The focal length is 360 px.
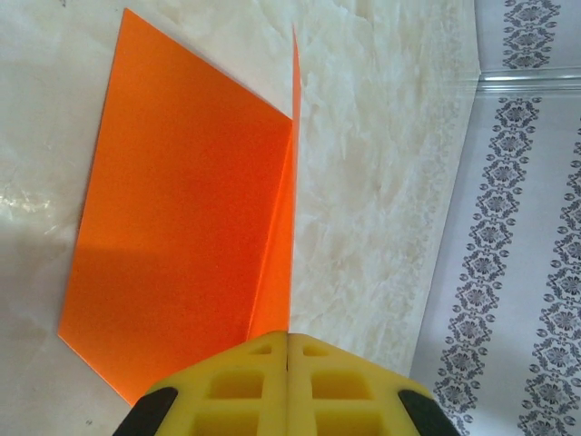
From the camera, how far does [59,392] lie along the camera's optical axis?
110mm

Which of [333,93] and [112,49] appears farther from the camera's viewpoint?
[333,93]

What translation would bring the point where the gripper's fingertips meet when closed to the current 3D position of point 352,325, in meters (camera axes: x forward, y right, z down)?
(0.231, 0.061, 0.061)

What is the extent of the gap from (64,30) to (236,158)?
75mm

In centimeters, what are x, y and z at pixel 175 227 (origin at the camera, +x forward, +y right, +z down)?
(13.4, -4.1, 0.2)

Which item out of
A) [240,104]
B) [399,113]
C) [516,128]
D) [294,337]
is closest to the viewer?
[294,337]

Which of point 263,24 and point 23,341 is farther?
point 263,24

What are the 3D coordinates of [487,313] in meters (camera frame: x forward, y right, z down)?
(0.637, 0.366, 0.167)

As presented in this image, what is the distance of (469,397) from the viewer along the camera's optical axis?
24.52 inches

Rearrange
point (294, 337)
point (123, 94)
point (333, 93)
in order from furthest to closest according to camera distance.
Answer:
point (333, 93) → point (123, 94) → point (294, 337)

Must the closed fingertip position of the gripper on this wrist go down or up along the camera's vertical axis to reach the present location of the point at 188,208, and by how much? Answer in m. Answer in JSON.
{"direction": "up", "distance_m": 0.039}

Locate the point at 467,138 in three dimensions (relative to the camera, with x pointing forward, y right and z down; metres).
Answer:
(0.717, 0.369, -0.167)

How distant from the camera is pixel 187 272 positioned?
0.142 m

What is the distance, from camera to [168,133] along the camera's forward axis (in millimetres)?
125

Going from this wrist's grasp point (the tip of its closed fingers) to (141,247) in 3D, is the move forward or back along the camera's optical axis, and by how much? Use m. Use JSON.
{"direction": "forward", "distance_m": 0.030}

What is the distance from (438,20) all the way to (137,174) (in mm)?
392

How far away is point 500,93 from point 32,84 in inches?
32.03

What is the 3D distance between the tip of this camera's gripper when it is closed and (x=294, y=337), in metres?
0.009

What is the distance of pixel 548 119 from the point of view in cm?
65.4

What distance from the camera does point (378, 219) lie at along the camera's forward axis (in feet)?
1.087

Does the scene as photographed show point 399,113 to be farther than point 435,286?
No

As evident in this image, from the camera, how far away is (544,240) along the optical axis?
2.027 ft

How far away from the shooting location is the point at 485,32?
1.936 ft

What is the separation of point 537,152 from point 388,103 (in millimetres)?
519

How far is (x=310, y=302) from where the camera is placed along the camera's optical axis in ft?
0.805

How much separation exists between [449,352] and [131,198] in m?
0.689

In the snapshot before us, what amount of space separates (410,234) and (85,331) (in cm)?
40.1
